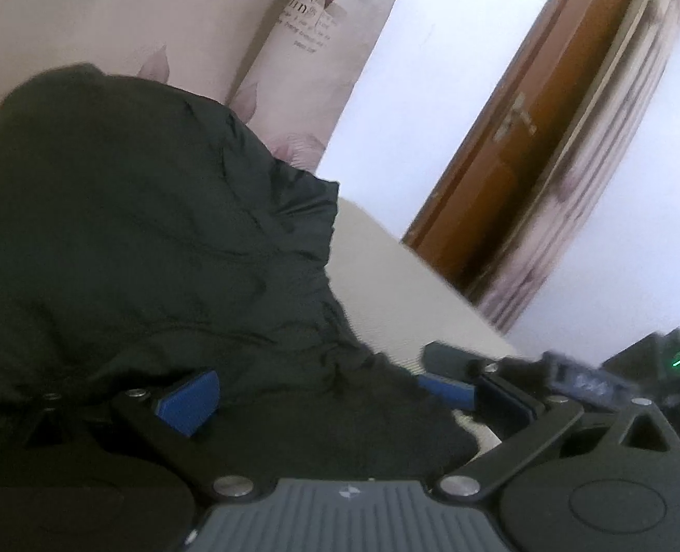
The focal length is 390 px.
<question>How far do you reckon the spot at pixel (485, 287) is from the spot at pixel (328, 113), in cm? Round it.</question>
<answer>It's about 86 cm.</answer>
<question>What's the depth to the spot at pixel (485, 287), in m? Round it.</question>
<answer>I'd estimate 1.28 m.</answer>
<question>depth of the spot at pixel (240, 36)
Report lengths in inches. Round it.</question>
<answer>Depth: 21 in.</answer>
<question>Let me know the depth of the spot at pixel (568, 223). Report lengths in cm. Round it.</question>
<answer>Maybe 124 cm.</answer>
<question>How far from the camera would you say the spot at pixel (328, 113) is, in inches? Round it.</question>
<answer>Roughly 28 in from the viewpoint.</answer>
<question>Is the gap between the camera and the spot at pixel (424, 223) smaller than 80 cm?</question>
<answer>no</answer>
